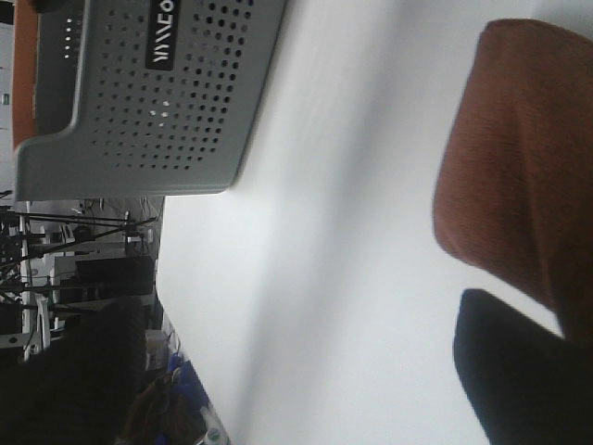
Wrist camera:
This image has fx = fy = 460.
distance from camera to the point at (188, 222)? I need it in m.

0.571 m.

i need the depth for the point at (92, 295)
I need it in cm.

251.5 cm.

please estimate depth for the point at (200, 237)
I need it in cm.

53.5 cm.

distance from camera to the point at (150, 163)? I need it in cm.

36.1 cm.

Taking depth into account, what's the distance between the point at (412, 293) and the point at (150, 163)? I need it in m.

0.221 m.

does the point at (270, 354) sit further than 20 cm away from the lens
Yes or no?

Yes.

